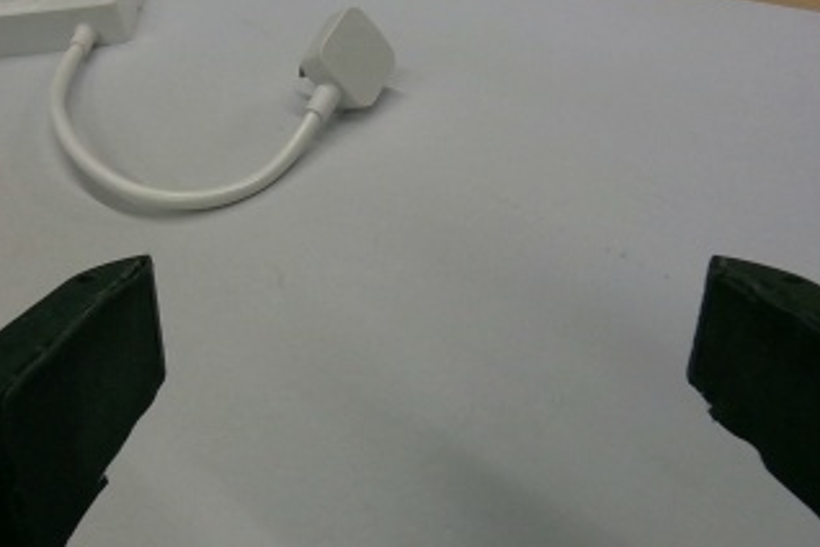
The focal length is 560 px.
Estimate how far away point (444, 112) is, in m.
0.259
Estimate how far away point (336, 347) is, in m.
0.173
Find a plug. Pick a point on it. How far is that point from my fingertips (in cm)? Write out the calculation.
Where the fingertips would meet: at (417, 269), depth: about 11.2 cm
Plug: at (349, 58), depth: about 24.5 cm
Forward = object depth - fingertip depth = 24.5 - 11.2 = 13.3 cm
Right of the fingertips: about -1.9 cm
Down from the fingertips: about -8.5 cm
Straight-line distance = sqrt(forward^2 + right^2 + down^2) = sqrt(13.3^2 + (-1.9)^2 + (-8.5)^2) = 15.9 cm
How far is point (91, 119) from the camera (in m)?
0.270
